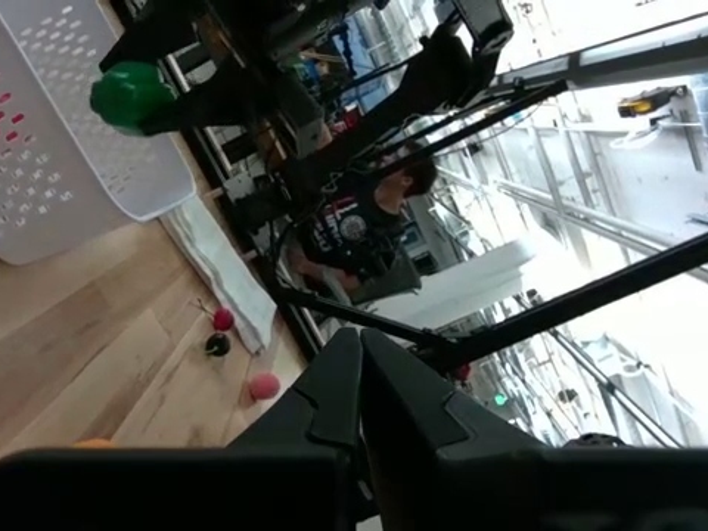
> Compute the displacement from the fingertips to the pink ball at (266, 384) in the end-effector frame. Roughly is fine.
It's 7 centimeters left, 24 centimeters down and 36 centimeters forward.
